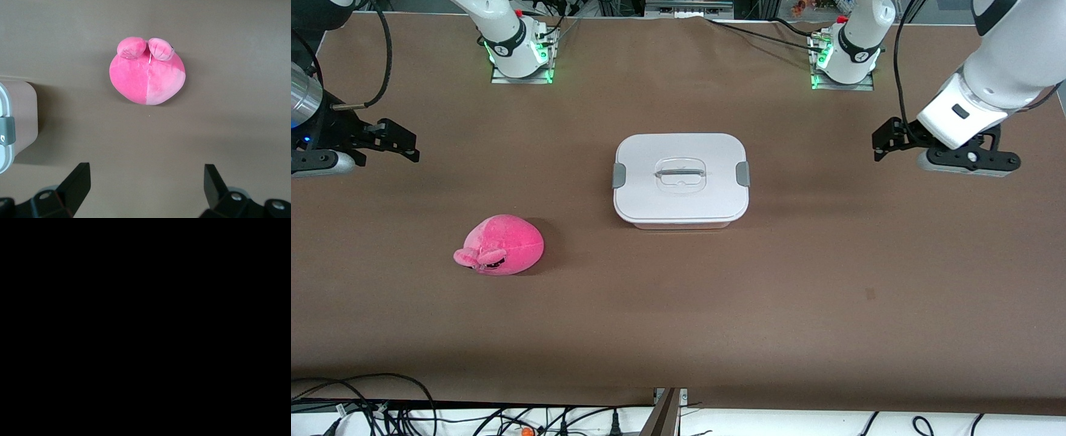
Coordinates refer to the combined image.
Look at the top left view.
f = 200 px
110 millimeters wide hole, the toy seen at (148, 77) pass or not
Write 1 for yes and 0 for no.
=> 0
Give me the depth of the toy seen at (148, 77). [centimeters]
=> 41.7 centimeters
